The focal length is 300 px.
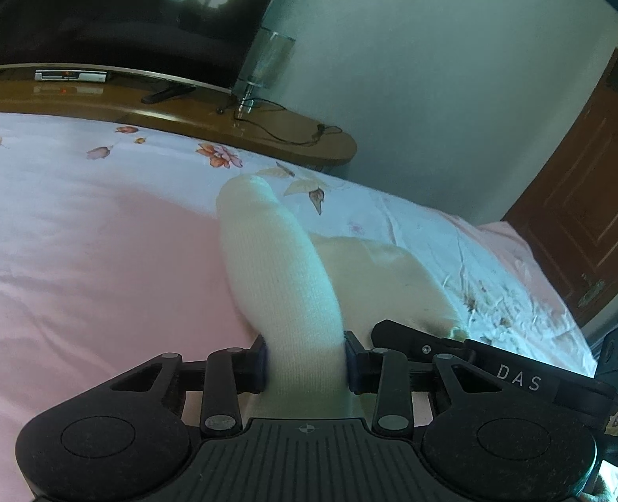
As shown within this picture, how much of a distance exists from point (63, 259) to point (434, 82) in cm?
137.4

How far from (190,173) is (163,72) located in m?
0.593

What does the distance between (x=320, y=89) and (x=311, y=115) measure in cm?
11.4

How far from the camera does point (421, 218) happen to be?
1.907 ft

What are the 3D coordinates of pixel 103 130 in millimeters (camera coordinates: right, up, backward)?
(-297, 181, -327)

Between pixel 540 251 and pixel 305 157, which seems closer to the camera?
pixel 305 157

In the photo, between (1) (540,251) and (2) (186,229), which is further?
(1) (540,251)

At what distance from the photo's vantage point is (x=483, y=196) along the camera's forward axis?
1535mm

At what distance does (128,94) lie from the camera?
63.6cm

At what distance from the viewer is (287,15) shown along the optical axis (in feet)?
2.643

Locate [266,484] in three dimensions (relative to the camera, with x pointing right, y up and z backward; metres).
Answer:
(-0.008, -0.042, -0.041)

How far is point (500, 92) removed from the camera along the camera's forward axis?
1095 millimetres

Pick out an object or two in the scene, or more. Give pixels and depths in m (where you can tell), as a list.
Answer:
- glass lamp (267, 61)
- wooden shelf (270, 125): 0.850 m
- set-top box (70, 75)
- brown door (575, 215)
- pink flowered bedsheet (89, 250): 0.200 m

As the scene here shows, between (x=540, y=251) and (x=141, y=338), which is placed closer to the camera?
(x=141, y=338)

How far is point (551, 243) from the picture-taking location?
4.182 ft

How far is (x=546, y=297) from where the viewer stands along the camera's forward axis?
62.4 cm

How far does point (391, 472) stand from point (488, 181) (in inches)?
71.41

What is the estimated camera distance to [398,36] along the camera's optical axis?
2.963ft
